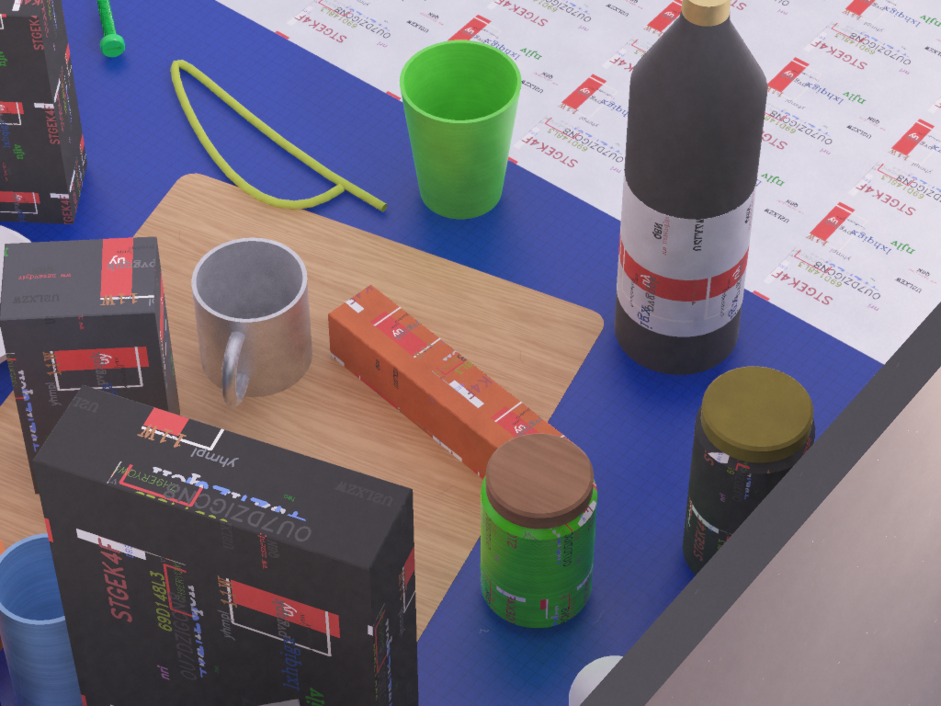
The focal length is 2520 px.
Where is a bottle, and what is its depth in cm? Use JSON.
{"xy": [688, 192], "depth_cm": 162.3}
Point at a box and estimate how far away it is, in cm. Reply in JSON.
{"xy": [84, 328], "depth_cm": 156.7}
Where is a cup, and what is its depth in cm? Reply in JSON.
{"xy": [460, 149], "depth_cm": 179.1}
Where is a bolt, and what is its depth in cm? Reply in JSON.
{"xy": [110, 37], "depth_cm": 196.1}
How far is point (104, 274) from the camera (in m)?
1.581
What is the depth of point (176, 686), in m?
1.467
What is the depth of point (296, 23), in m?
3.278
